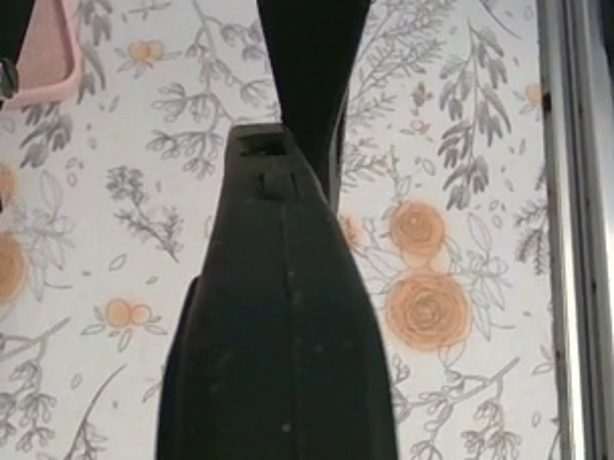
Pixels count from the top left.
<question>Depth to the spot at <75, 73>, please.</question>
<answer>420 millimetres</answer>
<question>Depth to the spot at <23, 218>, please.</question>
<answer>395 millimetres</answer>
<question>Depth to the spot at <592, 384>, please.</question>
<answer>402 millimetres</answer>
